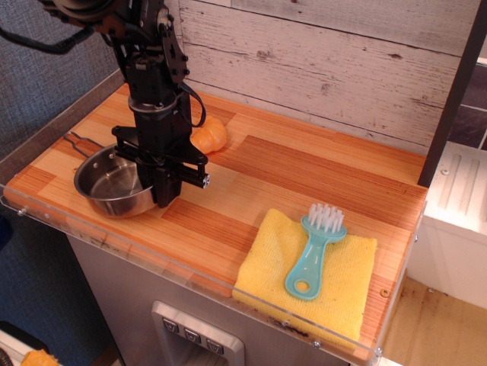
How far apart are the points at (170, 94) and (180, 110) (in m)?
0.022
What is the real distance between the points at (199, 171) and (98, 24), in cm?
14.6
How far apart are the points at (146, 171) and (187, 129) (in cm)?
5.4
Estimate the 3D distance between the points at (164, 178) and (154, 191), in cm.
3.8
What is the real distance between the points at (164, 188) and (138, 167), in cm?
3.1
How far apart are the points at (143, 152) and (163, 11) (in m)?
0.135
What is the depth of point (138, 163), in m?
0.421
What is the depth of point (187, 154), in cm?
39.9
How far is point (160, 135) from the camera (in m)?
0.390
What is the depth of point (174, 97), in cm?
38.4
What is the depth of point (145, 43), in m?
0.337
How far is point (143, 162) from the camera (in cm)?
41.9
